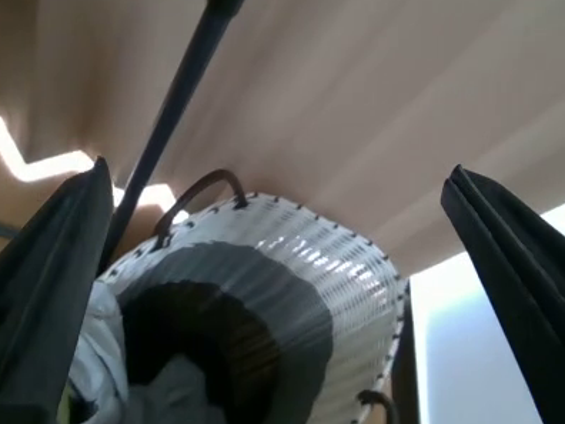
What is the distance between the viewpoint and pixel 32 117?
2.777 feet

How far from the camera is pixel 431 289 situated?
1.117 metres

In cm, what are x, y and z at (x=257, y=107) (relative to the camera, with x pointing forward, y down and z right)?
(77.4, -17.4, -4.2)

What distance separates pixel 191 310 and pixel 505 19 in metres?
0.686

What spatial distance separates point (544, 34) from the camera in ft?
2.012

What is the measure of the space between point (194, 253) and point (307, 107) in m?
0.298

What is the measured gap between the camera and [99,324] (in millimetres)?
447

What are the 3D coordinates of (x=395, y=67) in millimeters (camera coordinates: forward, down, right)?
(675, -207, 162)

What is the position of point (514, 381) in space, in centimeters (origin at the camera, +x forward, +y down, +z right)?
(89.7, 31.6, 43.1)

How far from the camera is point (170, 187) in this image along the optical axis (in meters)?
0.986

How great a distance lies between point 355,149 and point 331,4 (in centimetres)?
28.8

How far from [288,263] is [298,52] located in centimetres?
32.4

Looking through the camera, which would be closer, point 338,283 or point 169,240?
point 169,240

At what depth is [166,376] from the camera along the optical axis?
834 mm

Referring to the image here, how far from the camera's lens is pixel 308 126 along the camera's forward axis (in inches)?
31.29

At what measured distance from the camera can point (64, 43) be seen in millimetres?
695

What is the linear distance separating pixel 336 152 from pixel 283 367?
395 mm

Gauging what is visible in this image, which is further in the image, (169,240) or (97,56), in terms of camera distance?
(97,56)

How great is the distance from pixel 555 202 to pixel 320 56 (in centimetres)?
53.0

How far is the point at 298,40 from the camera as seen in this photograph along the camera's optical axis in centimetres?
65.4

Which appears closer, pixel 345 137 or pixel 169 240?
pixel 169 240
